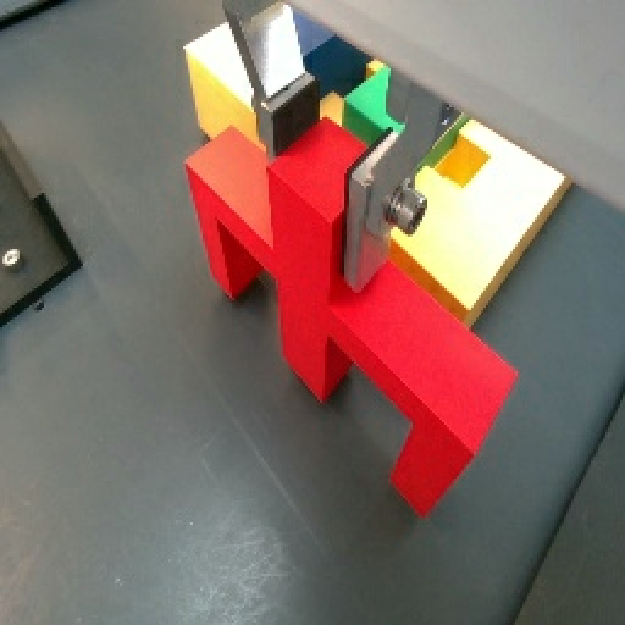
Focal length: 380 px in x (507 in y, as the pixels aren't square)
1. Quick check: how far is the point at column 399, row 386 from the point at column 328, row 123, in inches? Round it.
About 3 in.
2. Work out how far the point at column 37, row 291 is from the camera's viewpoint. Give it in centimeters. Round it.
Looks like 24 cm.
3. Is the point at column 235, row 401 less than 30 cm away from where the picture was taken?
yes
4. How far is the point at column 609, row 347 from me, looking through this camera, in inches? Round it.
That's 9 in.
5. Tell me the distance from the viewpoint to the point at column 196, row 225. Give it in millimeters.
266 mm, roughly.
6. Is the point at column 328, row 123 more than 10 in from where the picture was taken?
no
